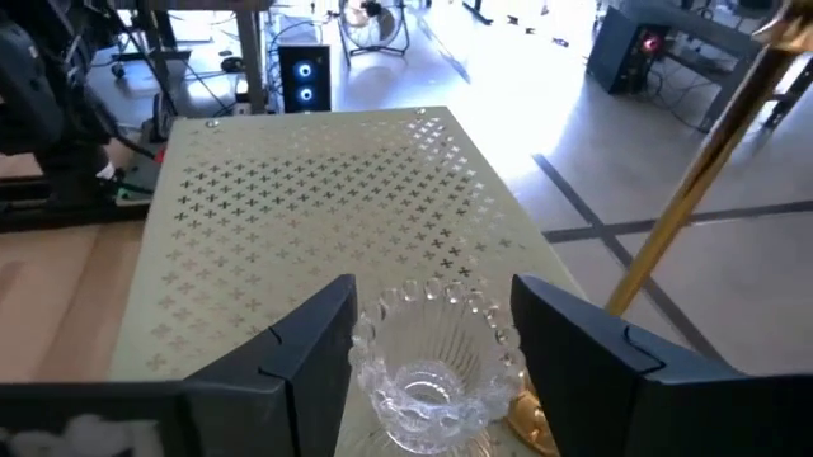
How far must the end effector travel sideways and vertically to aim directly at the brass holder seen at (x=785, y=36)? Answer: right 6.7 centimeters and up 6.2 centimeters
